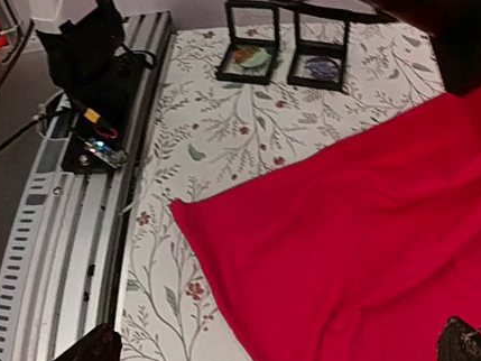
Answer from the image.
Would a gripper starting at the right edge of the image have more or less risk of hitting the red cloth at <477, 207> than one at the left edge?
more
Which half of the picture (right or left) would you mask so that the part of the red cloth at <477, 207> disappears?
right
